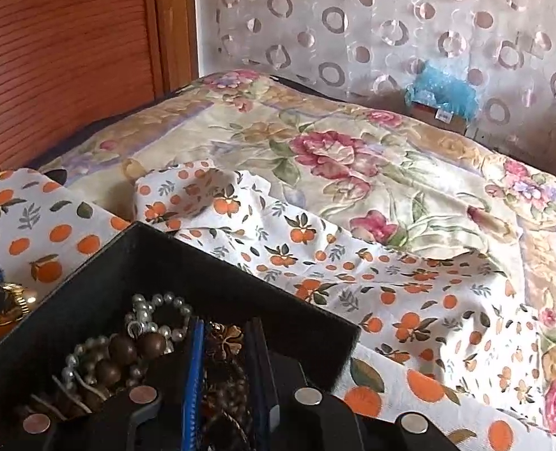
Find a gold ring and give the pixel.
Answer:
(16, 309)

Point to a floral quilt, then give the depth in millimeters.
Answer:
(367, 158), 936 millimeters

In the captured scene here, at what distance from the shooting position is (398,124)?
1.096 metres

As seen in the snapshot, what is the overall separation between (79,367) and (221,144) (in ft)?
2.754

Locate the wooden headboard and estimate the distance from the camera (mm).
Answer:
[30,7], 583 mm

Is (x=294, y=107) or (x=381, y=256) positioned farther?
(x=294, y=107)

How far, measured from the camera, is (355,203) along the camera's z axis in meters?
0.761

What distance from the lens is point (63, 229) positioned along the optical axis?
0.796 feet

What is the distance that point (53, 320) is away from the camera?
13.5 centimetres

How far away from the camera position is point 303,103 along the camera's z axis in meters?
1.172

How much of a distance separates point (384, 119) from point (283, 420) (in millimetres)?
1182

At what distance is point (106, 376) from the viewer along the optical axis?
0.139m

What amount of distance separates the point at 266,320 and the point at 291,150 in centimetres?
81.3

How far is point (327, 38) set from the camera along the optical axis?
1.682m

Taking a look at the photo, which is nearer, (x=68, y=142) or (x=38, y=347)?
(x=38, y=347)

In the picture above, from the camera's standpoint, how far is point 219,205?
0.554 meters

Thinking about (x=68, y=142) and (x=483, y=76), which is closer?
(x=68, y=142)

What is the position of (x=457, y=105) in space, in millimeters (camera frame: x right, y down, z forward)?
(921, -604, 1500)

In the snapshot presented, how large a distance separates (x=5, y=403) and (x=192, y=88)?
124.3 centimetres

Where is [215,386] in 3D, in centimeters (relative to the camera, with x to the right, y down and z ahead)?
(-2.9, 8.0, 15.7)
